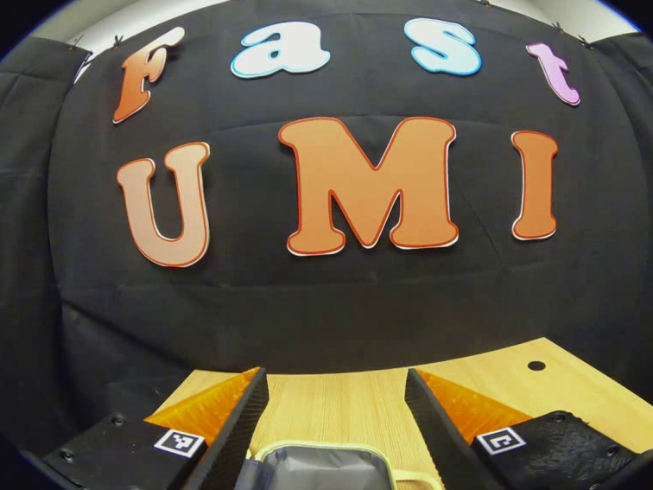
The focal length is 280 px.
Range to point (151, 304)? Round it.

64 cm

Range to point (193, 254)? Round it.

60 cm

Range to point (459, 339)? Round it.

68 cm

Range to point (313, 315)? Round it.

65 cm

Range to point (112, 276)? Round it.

62 cm

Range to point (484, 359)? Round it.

65 cm

